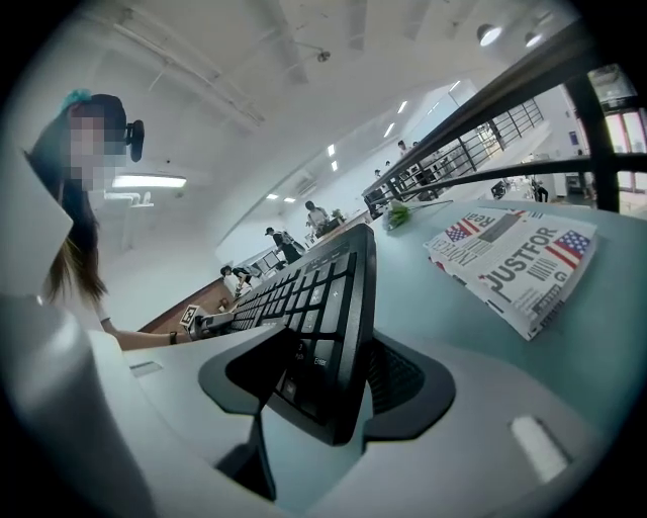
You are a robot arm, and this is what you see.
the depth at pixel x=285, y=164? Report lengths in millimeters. 2712 millimeters
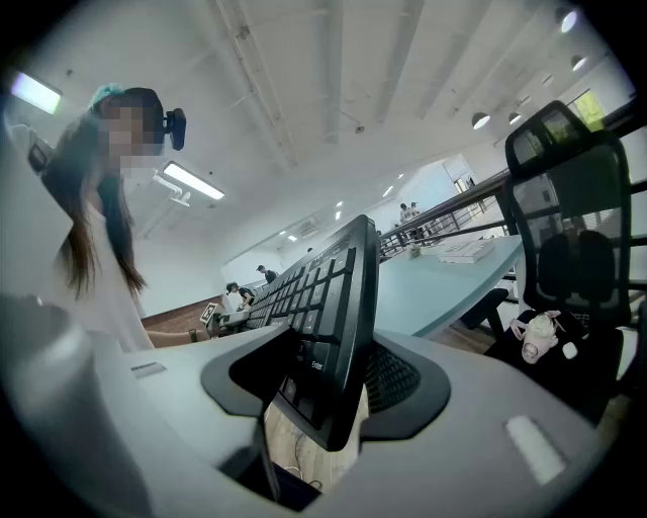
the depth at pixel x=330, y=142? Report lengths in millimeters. 3207 millimeters
